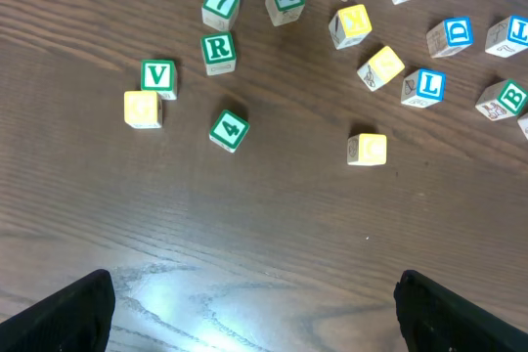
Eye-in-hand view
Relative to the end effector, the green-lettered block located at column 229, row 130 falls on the left.
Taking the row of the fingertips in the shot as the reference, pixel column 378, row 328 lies below it.
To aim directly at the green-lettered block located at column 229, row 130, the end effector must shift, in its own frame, down.
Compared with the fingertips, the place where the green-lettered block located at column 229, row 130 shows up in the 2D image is higher.
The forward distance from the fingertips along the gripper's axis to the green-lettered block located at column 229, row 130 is 22.5 cm.
